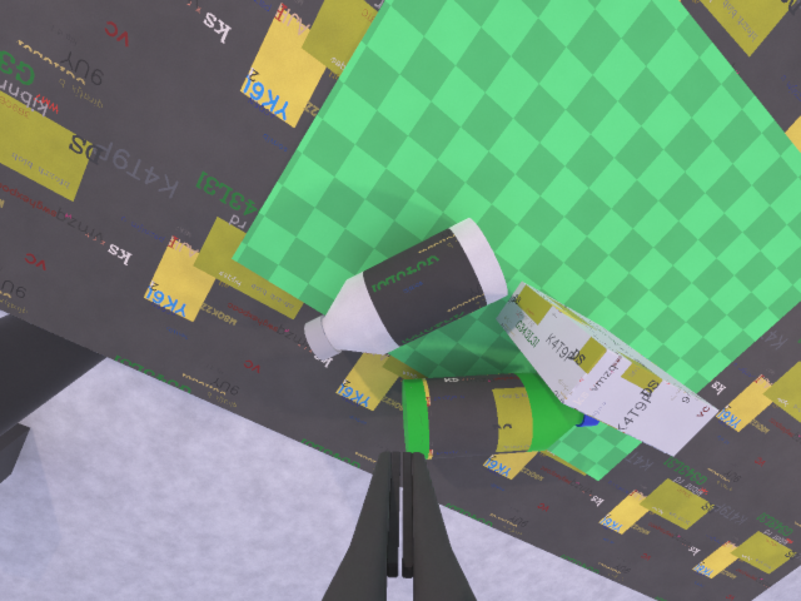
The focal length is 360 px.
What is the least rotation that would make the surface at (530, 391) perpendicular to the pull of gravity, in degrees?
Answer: about 67°
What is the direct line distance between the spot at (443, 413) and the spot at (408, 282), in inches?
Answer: about 4 inches
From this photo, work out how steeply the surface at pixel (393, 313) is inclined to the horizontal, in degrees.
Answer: about 9°
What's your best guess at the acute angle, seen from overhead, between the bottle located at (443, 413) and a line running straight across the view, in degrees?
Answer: about 1°
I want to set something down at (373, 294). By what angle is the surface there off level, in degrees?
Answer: about 41°
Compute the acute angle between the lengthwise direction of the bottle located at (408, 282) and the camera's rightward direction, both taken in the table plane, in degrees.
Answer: about 26°
